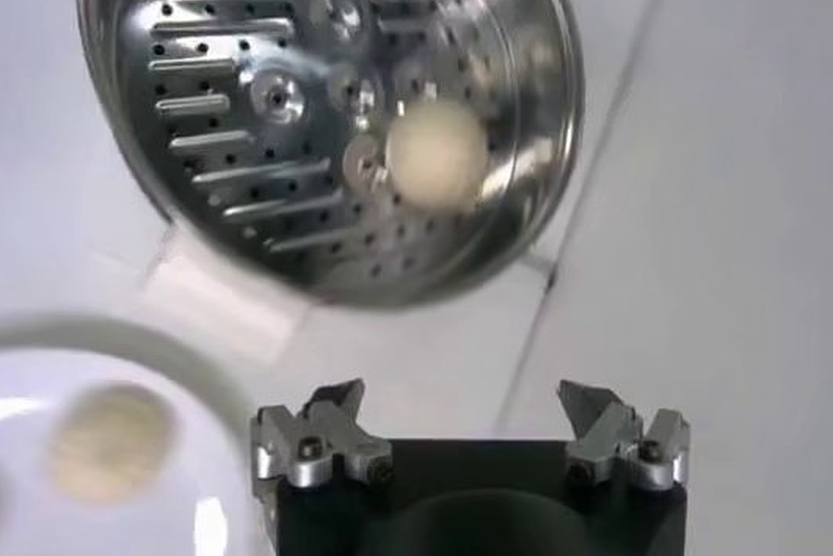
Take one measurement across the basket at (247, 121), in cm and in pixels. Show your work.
Actual size: about 27.4 cm
Opposite edges: (118, 143), (578, 143)
Size in the image = 578 - 118 = 460 px
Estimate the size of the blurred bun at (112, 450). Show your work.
Actual size: about 9.3 cm
Opposite edges: (112, 387), (112, 503)
Size in the image = 503 - 387 = 116 px
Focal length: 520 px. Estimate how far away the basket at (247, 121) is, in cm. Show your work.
Depth = focal length * actual size / size in the image = 520 * 27.4 / 460 = 31.0 cm
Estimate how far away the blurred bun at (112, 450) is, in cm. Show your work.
Depth = focal length * actual size / size in the image = 520 * 9.3 / 116 = 41.7 cm
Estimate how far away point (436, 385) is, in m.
0.557
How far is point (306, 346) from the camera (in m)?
0.491
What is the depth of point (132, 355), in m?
0.422
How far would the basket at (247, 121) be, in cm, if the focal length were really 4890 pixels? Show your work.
Depth = focal length * actual size / size in the image = 4890 * 27.4 / 460 = 291.3 cm
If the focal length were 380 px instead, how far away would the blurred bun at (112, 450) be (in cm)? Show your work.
Depth = focal length * actual size / size in the image = 380 * 9.3 / 116 = 30.5 cm
